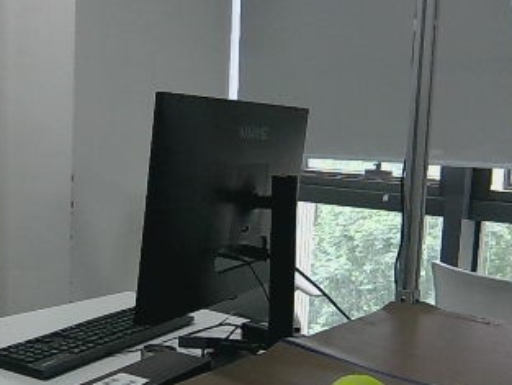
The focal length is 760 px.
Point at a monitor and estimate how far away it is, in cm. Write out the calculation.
Location: (220, 151)
Endpoints: (212, 306), (231, 101)
Size in the image = sqrt((231 - 212)^2 + (306 - 101)^2) = 206 px
Real size: about 31.5 cm
Distance = focal length * real size / size in the image = 760 * 31.5 / 206 = 116.2 cm
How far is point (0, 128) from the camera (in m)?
2.649
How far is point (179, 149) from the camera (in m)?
1.032
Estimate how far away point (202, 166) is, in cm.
109.0
